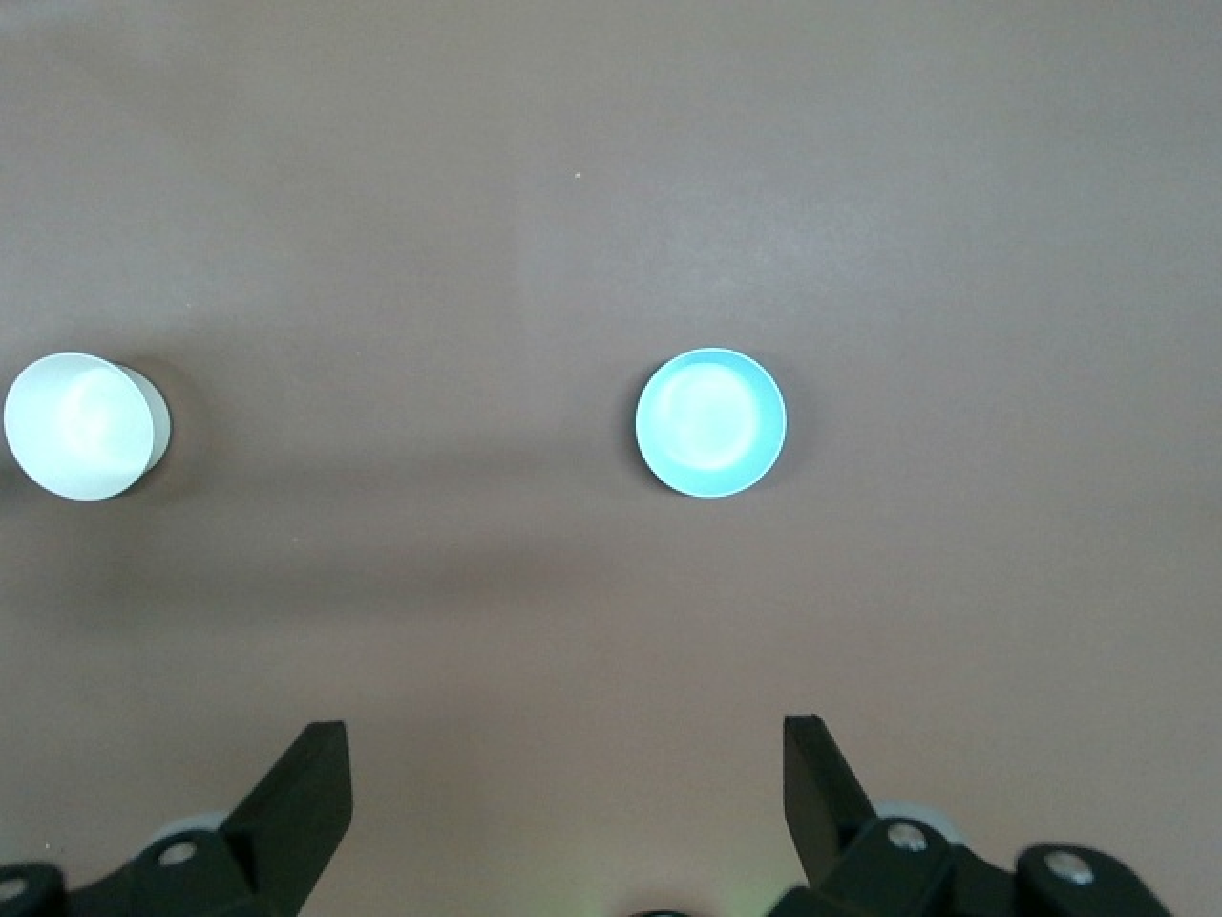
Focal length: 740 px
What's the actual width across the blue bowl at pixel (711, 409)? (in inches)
4.8in
